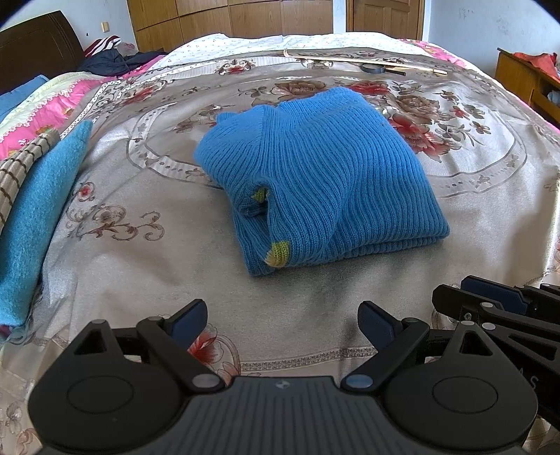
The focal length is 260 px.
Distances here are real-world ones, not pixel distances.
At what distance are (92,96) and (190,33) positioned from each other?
5.166 feet

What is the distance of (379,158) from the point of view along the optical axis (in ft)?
0.635

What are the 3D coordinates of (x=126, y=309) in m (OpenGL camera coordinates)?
(-0.109, -0.047, -0.155)

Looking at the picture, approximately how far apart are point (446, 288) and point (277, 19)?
2.286 metres

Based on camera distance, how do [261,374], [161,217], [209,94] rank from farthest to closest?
[209,94]
[161,217]
[261,374]

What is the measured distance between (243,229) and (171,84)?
0.586 m

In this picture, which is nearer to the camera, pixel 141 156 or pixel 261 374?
pixel 261 374

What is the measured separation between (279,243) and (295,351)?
0.068m

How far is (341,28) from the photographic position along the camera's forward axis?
1.790 meters

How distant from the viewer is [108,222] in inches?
8.23

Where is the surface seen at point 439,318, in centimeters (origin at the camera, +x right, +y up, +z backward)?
(10.9, -5.3, -15.2)

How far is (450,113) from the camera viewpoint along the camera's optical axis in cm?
33.8

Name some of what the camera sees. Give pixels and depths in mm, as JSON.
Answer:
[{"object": "flowered bedspread", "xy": [140, 266], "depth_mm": 182}, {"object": "thin wooden stick", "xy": [339, 59], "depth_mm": 556}, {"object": "blue ribbed knit sweater", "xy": [315, 175], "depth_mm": 178}]

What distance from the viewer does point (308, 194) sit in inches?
6.56

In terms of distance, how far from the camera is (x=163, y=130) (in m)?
0.339

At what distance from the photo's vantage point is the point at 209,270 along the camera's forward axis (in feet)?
0.611

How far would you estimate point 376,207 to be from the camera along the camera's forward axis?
0.176m

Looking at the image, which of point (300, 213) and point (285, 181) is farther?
point (285, 181)
